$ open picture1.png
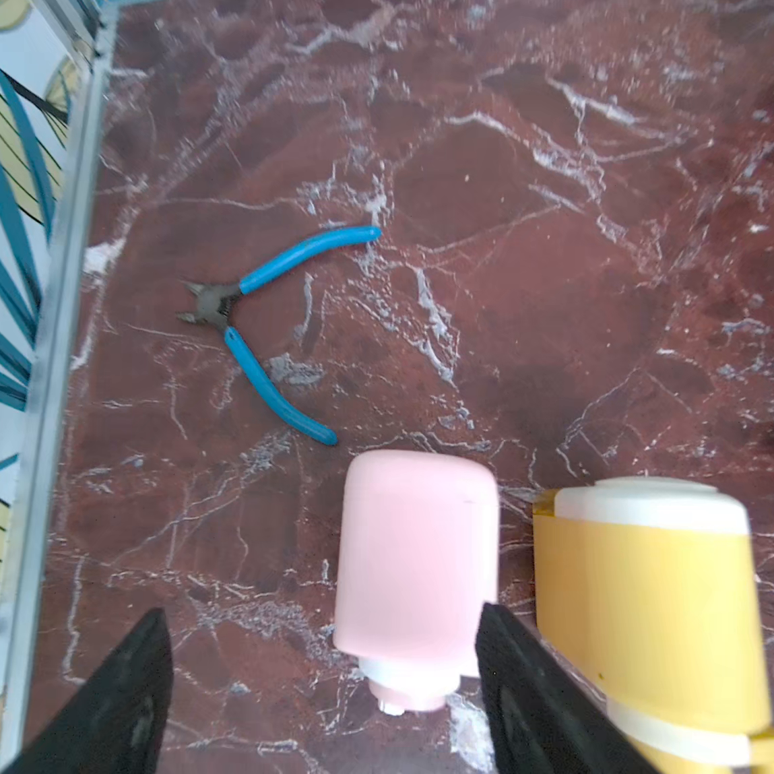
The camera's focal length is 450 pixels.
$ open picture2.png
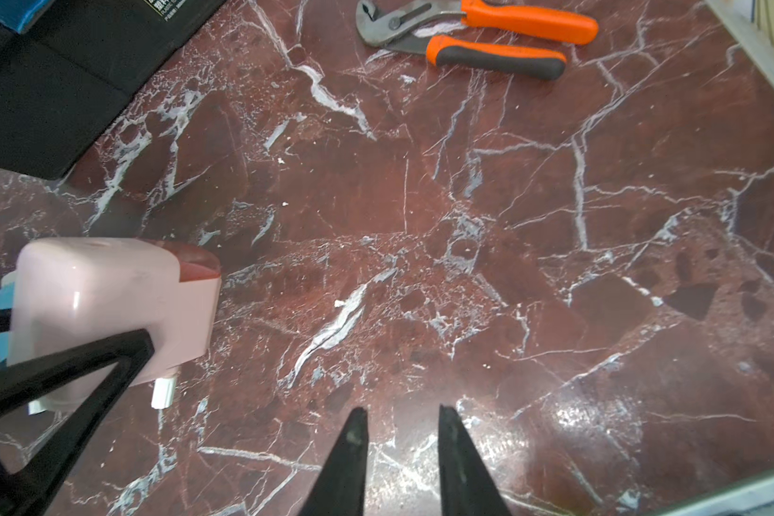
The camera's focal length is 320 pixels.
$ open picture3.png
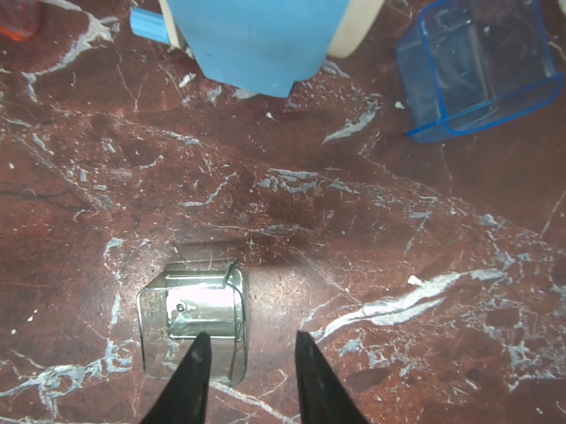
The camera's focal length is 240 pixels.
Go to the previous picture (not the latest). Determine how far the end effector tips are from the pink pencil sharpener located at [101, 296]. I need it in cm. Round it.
Something like 15 cm.
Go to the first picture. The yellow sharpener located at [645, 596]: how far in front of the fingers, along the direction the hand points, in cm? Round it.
3 cm forward.
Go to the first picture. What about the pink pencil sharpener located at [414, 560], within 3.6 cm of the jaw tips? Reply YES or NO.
NO.
